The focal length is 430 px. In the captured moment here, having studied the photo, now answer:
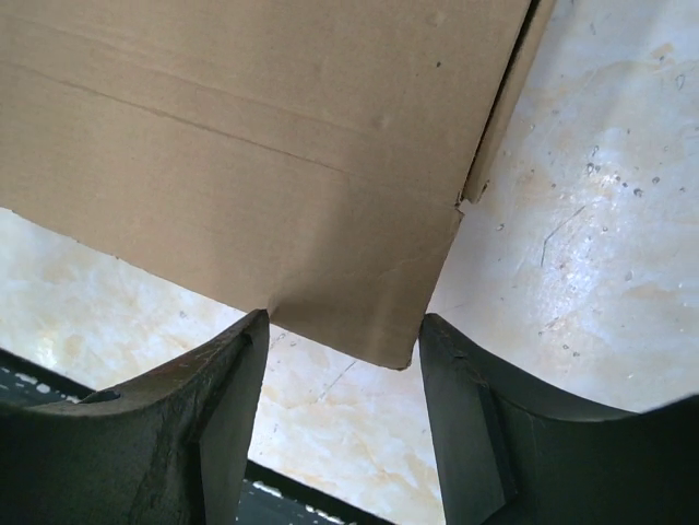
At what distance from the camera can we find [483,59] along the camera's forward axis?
11.0 centimetres

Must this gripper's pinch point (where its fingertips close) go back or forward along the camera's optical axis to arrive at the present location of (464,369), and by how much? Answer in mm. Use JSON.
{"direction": "back", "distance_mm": 56}

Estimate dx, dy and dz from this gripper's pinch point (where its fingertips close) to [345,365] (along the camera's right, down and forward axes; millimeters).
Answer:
(2, 35, 87)

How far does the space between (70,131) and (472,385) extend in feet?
0.51

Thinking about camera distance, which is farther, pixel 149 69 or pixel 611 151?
pixel 611 151

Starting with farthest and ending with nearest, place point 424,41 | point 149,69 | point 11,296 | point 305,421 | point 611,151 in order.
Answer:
point 11,296 → point 305,421 → point 611,151 → point 149,69 → point 424,41

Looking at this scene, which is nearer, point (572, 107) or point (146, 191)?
point (146, 191)

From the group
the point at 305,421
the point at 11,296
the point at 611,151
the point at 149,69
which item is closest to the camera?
the point at 149,69

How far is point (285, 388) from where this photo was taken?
0.827 ft

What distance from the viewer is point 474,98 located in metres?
0.11

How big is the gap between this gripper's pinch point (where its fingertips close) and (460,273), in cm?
8.0

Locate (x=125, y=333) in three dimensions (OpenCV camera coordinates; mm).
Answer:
(-148, 44, 280)

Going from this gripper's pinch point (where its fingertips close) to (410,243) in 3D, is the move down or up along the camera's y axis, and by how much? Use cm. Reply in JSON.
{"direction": "up", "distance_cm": 2.7}

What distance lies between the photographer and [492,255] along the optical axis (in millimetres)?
197

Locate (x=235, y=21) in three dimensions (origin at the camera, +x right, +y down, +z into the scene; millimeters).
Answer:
(-33, -72, 124)

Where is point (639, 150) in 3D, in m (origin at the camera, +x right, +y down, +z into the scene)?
(0.116, -0.046, 0.169)

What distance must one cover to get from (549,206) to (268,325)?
129 mm

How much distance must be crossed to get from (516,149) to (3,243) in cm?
33.1

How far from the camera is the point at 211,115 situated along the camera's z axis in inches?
5.23

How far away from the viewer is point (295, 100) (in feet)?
0.41

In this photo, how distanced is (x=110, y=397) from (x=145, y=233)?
0.09 metres

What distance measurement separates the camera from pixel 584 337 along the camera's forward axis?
0.19 m

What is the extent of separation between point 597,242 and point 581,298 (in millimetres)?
26

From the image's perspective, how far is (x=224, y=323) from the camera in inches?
9.97

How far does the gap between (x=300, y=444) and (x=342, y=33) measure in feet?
0.74

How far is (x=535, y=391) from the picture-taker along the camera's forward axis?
8.1 centimetres

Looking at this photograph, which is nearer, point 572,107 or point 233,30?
point 233,30
